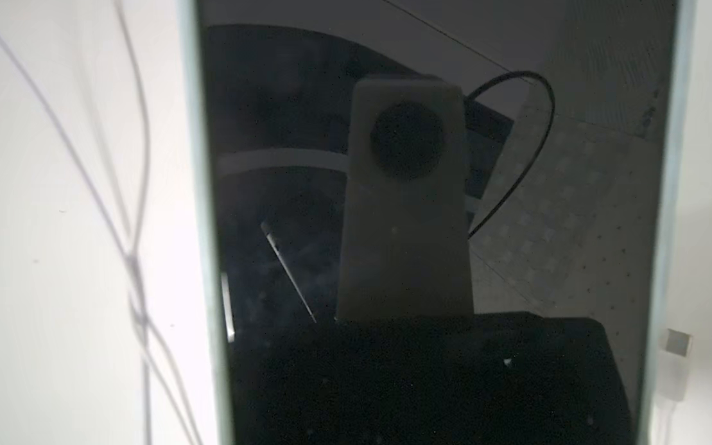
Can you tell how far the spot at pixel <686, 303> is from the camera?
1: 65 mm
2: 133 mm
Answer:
2
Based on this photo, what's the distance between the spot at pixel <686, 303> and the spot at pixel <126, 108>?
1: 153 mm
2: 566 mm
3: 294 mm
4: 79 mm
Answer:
3
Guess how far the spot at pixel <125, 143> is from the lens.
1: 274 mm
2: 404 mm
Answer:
1
